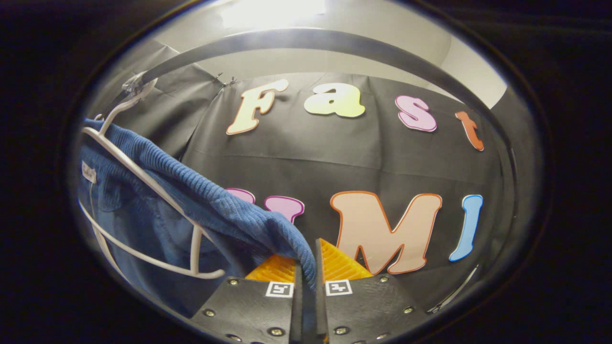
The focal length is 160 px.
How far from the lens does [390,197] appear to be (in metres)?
0.380

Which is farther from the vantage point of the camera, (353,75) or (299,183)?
(353,75)

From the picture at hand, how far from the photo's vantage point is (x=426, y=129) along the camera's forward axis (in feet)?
1.506

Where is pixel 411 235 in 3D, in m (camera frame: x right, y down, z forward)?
(0.298, 0.195, 0.329)

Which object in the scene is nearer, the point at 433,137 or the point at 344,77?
the point at 433,137

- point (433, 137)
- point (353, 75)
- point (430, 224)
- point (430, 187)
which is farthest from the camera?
point (353, 75)

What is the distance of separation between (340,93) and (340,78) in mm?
183

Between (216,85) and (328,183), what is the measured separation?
1.054 metres

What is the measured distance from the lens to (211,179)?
1.617 ft

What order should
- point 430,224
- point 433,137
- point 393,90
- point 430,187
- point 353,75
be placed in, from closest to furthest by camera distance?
point 430,224 < point 430,187 < point 433,137 < point 393,90 < point 353,75

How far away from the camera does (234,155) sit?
0.513 m

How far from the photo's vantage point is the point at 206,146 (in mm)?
564

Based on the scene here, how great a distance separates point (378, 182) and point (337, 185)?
0.121m

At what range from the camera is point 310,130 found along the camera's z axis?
1.657ft

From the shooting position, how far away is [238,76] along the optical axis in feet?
2.809

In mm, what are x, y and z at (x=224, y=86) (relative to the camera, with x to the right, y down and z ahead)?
(-606, -742, 803)

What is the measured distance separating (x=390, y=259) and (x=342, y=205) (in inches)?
9.56

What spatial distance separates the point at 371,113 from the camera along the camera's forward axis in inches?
19.84

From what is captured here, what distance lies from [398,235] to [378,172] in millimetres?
218

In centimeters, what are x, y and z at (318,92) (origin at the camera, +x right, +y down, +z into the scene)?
(5.2, -42.7, 59.2)

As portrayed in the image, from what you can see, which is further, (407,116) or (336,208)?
(407,116)

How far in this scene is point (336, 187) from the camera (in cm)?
40.8

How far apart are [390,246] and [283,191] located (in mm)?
357
